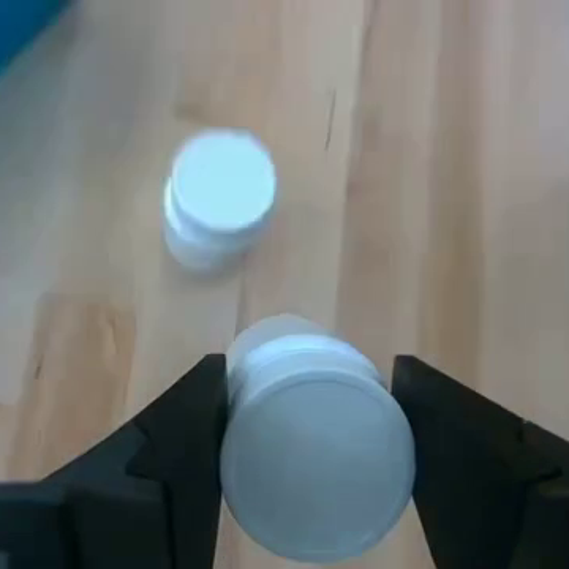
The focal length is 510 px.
Q1. Check whether the round cap located at [223, 168] measures more than 0.08m from side to side.
A1. no

